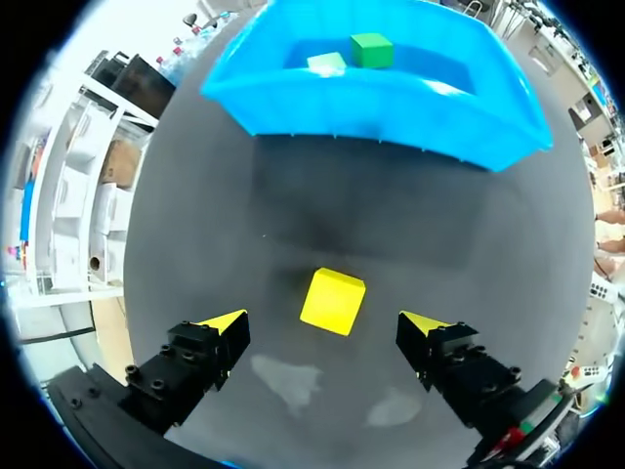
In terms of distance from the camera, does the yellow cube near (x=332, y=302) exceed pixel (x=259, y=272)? No
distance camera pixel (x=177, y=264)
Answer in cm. Approx. 16.3cm
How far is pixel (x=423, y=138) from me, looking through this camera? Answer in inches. Approx. 4.6in
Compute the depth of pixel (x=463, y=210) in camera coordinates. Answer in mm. Approx. 132mm
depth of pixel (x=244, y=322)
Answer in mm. Approx. 99mm
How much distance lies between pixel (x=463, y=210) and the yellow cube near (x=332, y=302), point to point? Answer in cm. Approx. 12.1cm
